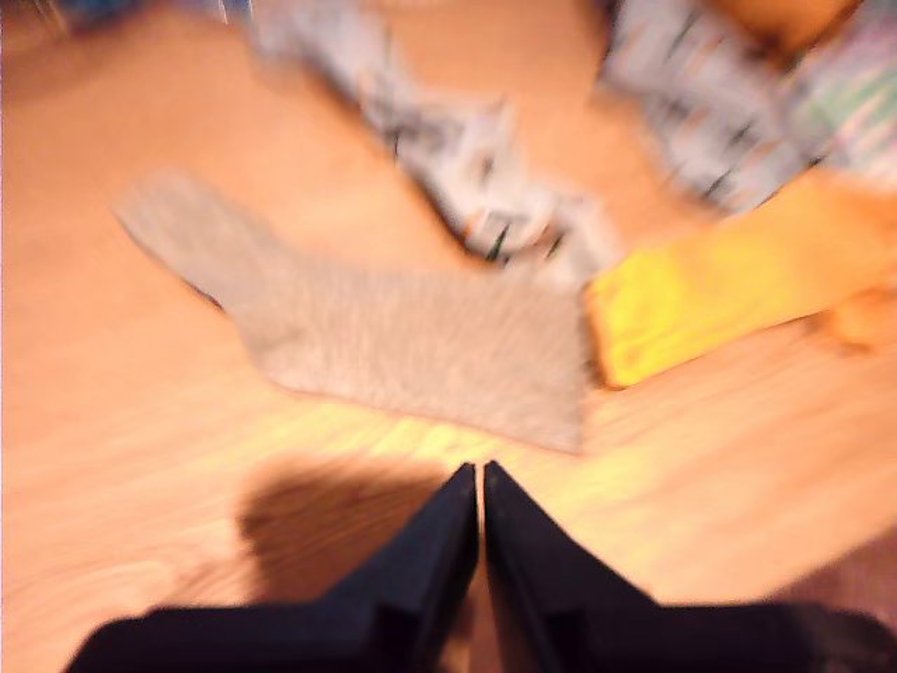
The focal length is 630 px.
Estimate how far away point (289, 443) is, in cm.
26.0
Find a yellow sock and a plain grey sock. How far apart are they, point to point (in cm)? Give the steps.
Yellow sock: at (715, 288), depth ≈ 28.3 cm
Plain grey sock: at (408, 338), depth ≈ 27.5 cm
Difference across the image ≈ 13.8 cm
Depth difference = 28.3 − 27.5 = 0.8 cm
Straight-line distance = √(difference across the image² + depth difference²) = √(13.8² + 0.8²) = 13.8 cm
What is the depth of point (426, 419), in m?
0.266
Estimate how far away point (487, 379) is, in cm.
26.6
